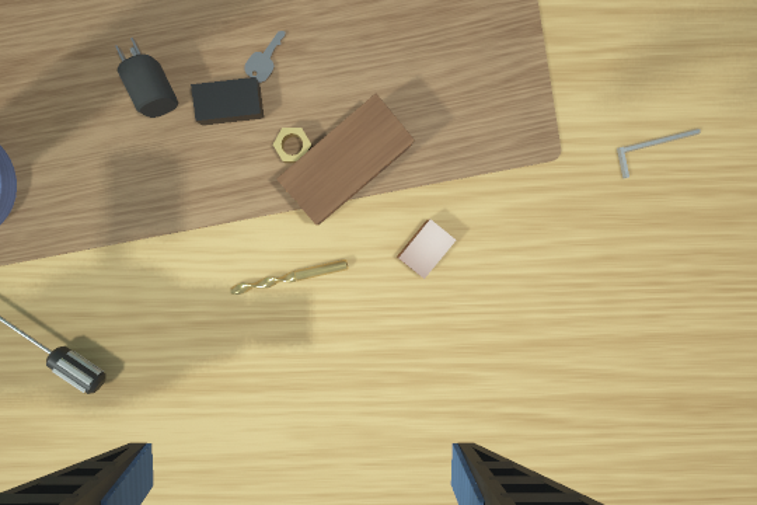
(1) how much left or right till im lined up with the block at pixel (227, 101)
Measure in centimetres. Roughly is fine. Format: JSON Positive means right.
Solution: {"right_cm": -8}
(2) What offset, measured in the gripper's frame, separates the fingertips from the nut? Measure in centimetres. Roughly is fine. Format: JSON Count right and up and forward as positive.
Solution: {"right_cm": -3, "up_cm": 12, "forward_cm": 25}
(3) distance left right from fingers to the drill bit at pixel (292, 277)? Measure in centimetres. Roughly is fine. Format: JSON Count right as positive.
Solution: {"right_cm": -3}
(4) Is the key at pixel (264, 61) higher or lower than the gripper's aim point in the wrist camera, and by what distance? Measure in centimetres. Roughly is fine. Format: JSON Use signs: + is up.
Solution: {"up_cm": 18}
